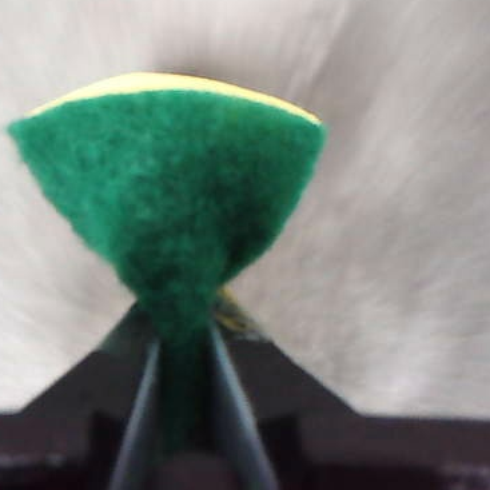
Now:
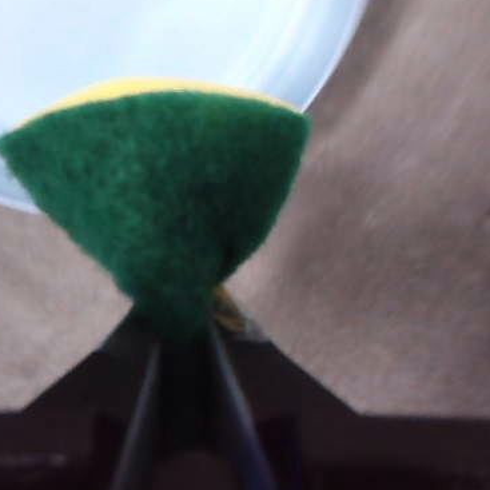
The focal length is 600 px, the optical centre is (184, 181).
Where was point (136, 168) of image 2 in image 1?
moved
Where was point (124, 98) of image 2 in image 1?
moved
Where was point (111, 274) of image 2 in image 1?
moved
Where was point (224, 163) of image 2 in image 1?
moved
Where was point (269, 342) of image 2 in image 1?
on the gripper
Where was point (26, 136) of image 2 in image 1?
moved
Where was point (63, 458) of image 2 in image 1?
on the gripper
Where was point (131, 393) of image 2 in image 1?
on the gripper
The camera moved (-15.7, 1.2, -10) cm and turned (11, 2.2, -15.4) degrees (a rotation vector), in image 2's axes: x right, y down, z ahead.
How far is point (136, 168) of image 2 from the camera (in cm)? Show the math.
Same point in image 1: it moved, so can't triangulate
Depth by eye ≈ 10.4 cm
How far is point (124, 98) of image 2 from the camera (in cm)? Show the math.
Same point in image 1: it moved, so can't triangulate
Depth by eye ≈ 11.0 cm
